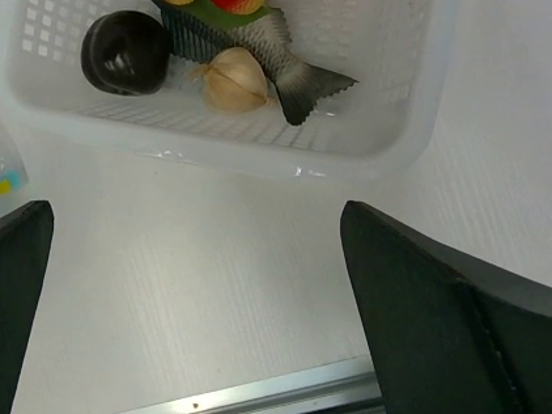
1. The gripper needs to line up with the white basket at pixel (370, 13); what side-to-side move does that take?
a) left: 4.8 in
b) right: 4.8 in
b)
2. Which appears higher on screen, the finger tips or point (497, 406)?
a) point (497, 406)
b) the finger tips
b)
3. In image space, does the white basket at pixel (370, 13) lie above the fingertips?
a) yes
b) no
a)
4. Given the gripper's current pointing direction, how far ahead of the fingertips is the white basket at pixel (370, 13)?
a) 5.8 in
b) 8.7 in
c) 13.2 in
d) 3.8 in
b)
